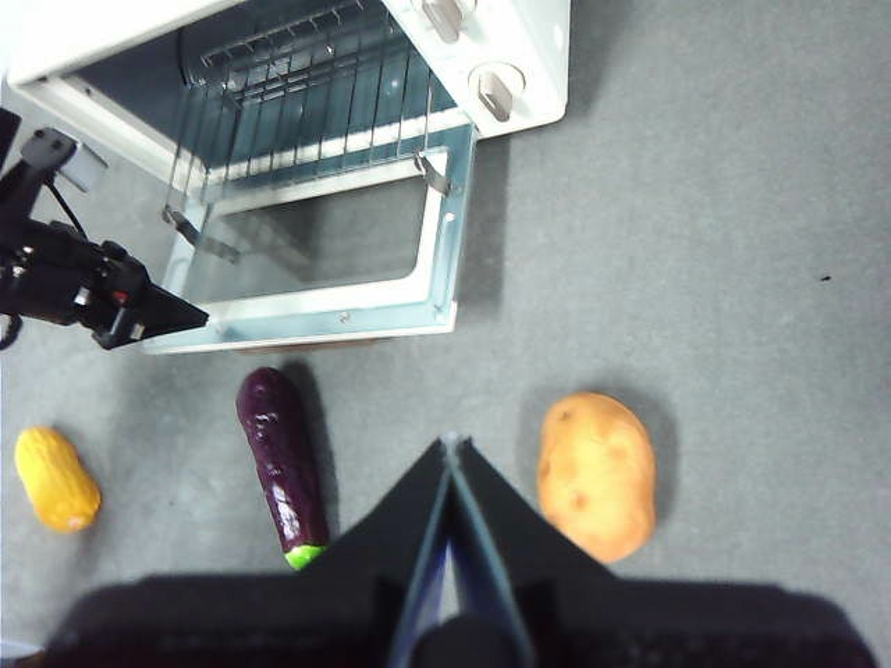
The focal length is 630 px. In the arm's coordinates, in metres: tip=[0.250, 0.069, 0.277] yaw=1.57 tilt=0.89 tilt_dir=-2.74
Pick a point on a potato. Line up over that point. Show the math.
Potato: at (599, 462)
Going straight down, the gripper lands at: (656, 561)
Offset right in the picture ≈ -0.015 m
Offset up in the picture ≈ 0.045 m
Picture right, in the arm's axes = (cos(yaw), sin(yaw)) = (cos(1.57), sin(1.57)) = (0.001, 1.000)
Picture up, in the arm's axes = (-sin(yaw), cos(yaw)) = (-1.000, 0.001)
Move = offset right × picture right + offset up × picture up = -0.015 × (0.001, 1.000) + 0.045 × (-1.000, 0.001) = (-0.045, -0.015) m
Target = tip + move = (0.250, 0.069) + (-0.045, -0.015) = (0.205, 0.054) m
Length of the move = √((-0.045)² + (-0.015)²) = 0.047 m
Lined up before moving (within 0.02 m)? 0.047 ≥ 0.02, so no
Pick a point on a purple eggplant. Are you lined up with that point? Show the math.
Purple eggplant: at (270, 407)
Going straight down, the gripper lands at: (656, 561)
Offset right in the picture ≈ -0.260 m
Offset up in the picture ≈ 0.111 m
Picture right, in the arm's axes = (cos(yaw), sin(yaw)) = (cos(1.57), sin(1.57)) = (0.001, 1.000)
Picture up, in the arm's axes = (-sin(yaw), cos(yaw)) = (-1.000, 0.001)
Move = offset right × picture right + offset up × picture up = -0.260 × (0.001, 1.000) + 0.111 × (-1.000, 0.001) = (-0.111, -0.260) m
Target = tip + move = (0.250, 0.069) + (-0.111, -0.260) = (0.139, -0.191) m
Length of the move = √((-0.111)² + (-0.260)²) = 0.283 m
Lined up (within 0.02 m)? 0.283 ≥ 0.02, so no
